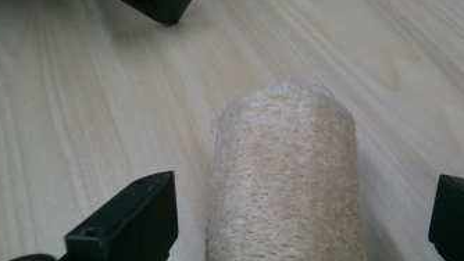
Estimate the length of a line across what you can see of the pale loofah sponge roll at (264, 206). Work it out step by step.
Real size ≈ 4.3 cm
Edge pixels: (211, 206), (357, 206)
Size in the image = 357 - 211 = 146 px
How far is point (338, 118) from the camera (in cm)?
9.5
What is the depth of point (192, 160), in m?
0.14
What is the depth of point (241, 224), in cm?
7.7
